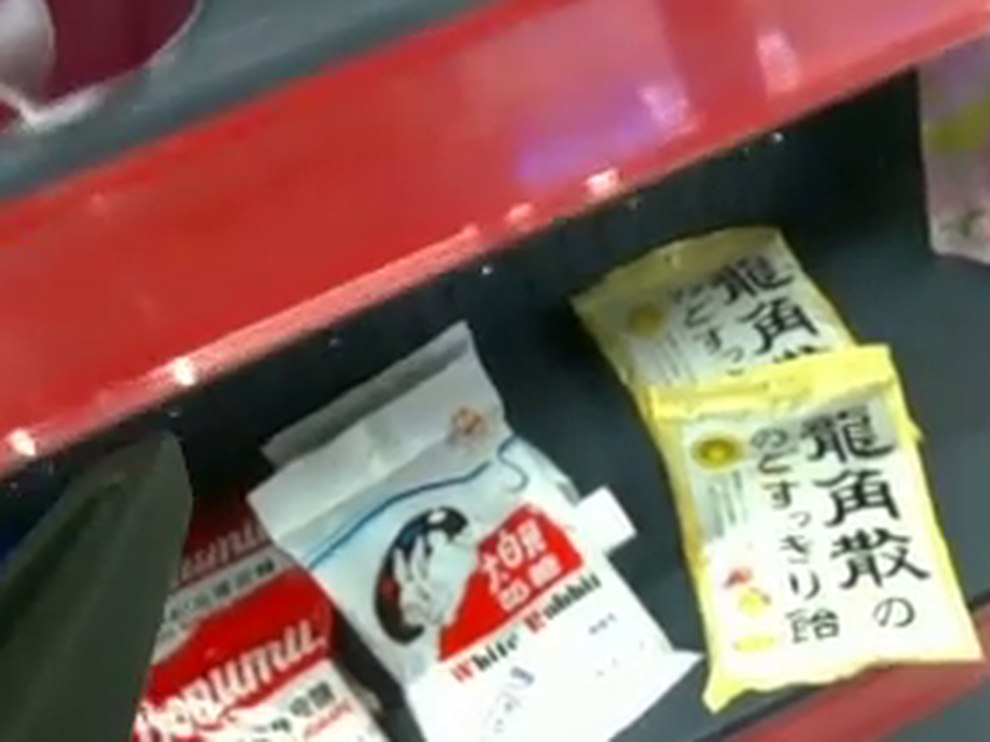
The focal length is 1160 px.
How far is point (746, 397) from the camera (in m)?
0.633
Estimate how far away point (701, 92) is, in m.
0.222
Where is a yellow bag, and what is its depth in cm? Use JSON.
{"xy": [827, 593], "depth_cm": 56.2}
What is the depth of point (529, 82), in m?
0.209
